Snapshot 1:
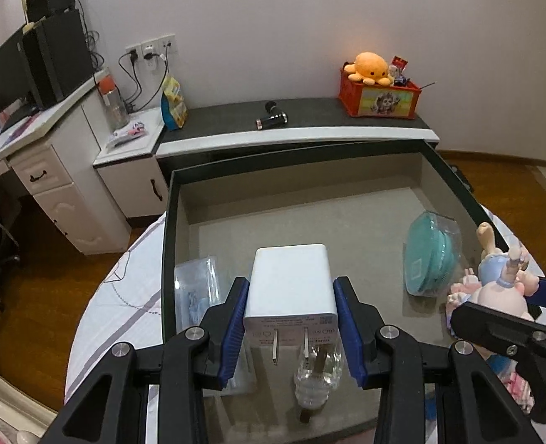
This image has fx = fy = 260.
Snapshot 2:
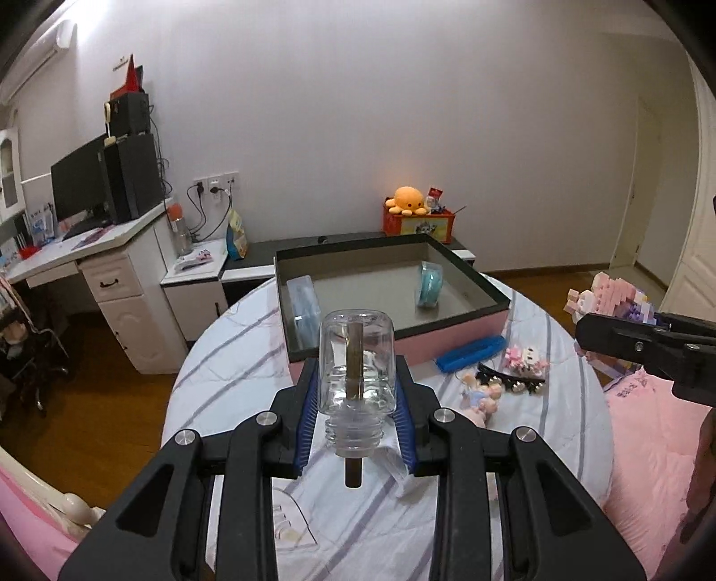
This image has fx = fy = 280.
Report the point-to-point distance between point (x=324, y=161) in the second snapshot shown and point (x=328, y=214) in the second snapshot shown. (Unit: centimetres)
28.1 cm

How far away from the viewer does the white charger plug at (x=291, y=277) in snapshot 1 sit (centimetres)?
11.5 cm

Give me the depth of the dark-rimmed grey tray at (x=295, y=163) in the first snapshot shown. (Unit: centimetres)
24.8 cm

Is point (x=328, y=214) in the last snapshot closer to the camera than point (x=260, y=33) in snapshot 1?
nope

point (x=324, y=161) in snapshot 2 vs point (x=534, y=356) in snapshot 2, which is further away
point (x=324, y=161) in snapshot 2

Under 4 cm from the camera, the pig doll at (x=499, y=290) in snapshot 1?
nope

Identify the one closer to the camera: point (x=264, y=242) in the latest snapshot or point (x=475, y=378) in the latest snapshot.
point (x=475, y=378) in the latest snapshot

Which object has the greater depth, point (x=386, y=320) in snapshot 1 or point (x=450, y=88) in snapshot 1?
point (x=450, y=88) in snapshot 1

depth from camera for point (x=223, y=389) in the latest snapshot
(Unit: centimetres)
27.4 cm

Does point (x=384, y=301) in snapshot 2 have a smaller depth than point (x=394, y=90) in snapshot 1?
yep

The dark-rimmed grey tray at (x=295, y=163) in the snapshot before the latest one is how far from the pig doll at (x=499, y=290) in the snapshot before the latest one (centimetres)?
20.6 cm

